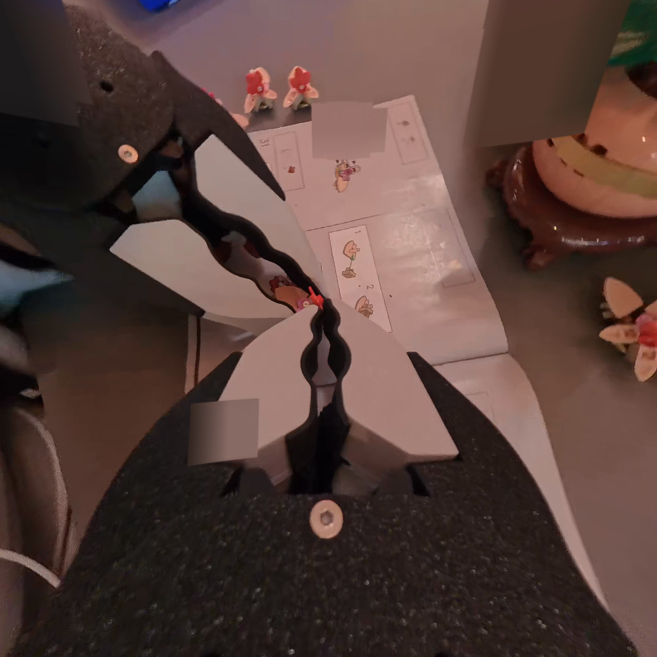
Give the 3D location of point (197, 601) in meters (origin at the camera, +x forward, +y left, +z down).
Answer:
(0.040, 0.019, 0.040)

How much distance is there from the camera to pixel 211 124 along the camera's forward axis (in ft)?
0.399

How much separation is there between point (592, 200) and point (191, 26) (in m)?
0.385

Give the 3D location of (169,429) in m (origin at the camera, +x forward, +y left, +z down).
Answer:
(0.069, 0.040, 0.025)

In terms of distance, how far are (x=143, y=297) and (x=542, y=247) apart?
19.0cm

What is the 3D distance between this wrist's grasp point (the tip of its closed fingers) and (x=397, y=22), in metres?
0.272

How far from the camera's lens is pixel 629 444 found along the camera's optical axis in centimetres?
12.4

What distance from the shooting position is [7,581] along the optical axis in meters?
0.131

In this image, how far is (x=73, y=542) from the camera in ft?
0.490

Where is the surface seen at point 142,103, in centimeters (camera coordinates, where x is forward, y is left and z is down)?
(10.5, 7.1, -8.6)

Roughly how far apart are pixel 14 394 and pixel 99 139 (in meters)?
0.186

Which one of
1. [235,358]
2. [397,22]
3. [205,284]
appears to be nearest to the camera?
[235,358]

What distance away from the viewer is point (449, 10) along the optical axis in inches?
9.06

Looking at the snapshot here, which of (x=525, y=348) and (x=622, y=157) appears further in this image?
(x=525, y=348)

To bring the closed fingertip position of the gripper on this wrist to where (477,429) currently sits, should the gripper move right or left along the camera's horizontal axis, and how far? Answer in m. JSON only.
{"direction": "right", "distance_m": 0.039}

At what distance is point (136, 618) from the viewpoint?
3.9 cm

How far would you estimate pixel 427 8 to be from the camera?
23.4cm

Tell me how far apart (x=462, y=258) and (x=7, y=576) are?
0.930ft

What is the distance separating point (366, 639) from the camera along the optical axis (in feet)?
0.122

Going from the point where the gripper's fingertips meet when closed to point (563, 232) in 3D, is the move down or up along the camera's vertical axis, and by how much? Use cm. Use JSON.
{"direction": "up", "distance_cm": 3.6}

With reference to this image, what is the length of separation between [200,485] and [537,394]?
5.94 inches

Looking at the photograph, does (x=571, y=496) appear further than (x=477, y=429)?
Yes

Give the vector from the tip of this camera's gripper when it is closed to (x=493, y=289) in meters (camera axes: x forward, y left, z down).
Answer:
(0.011, -0.094, -0.012)

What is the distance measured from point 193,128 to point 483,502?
0.533ft

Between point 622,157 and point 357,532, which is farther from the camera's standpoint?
point 622,157

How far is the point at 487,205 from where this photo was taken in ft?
0.559

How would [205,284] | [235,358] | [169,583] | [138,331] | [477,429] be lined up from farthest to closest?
[138,331] > [205,284] > [235,358] > [477,429] > [169,583]
